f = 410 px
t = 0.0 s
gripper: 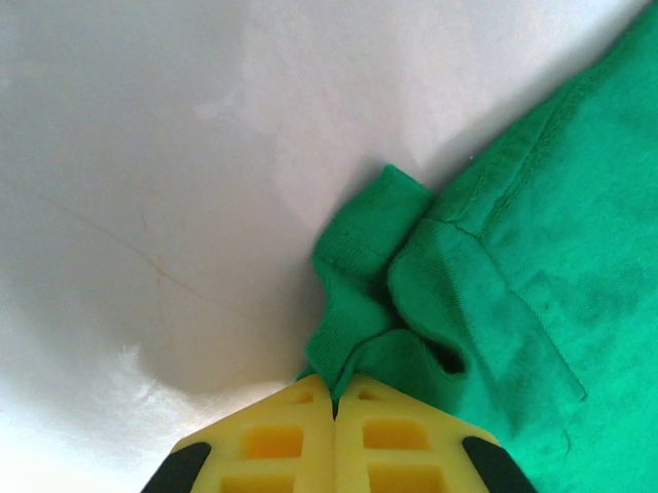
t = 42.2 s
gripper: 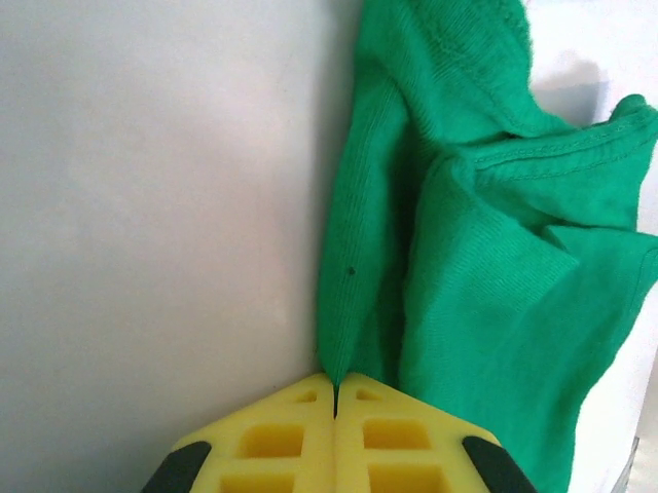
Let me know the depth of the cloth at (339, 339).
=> Roughly 8.3 centimeters
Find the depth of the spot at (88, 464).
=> Roughly 6.1 centimeters
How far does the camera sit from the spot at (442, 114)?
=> Roughly 8.8 centimeters
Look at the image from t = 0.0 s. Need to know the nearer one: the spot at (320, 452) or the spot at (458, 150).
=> The spot at (320, 452)
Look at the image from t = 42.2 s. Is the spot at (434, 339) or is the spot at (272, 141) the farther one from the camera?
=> The spot at (434, 339)
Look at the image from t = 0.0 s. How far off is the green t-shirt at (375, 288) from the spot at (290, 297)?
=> Roughly 1.9 centimeters
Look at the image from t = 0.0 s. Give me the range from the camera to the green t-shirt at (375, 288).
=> Roughly 9.2 centimeters
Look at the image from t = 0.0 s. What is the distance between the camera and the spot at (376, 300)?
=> Roughly 9.1 centimeters
